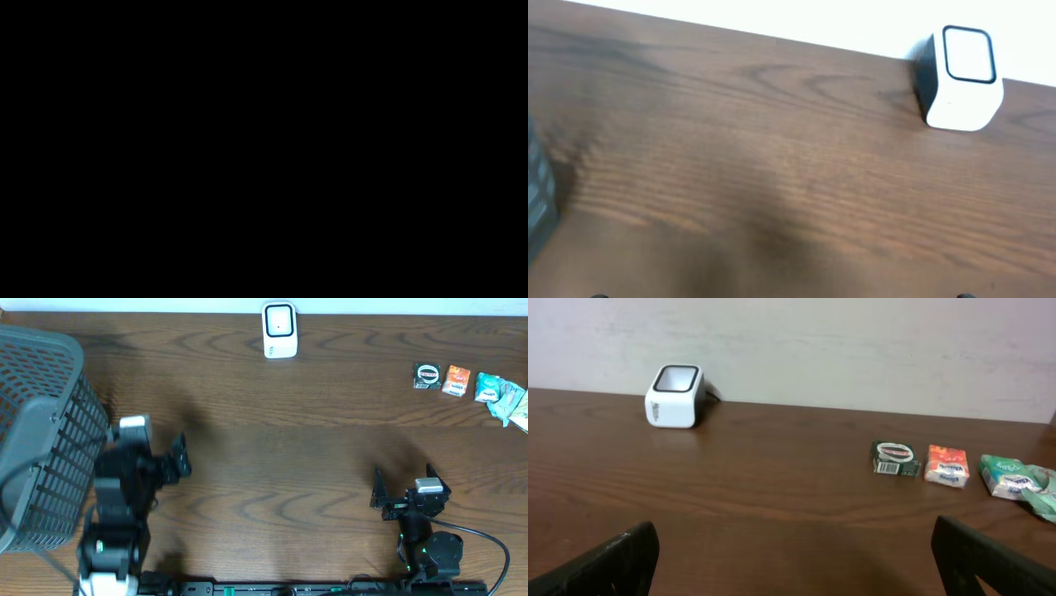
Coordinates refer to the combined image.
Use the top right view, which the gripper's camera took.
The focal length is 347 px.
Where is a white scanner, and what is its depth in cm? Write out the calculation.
Location: (959, 77)
Endpoints: (959, 26), (959, 129)
Apparent size = 129 − 26 = 103 px
Real size ≈ 12.8 cm
Distance from the camera = focal length × real size / apparent size = 347 × 12.8 / 103 = 43.1 cm
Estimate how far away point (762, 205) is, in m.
0.362
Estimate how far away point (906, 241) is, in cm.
36.3
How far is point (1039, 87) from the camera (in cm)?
55.1
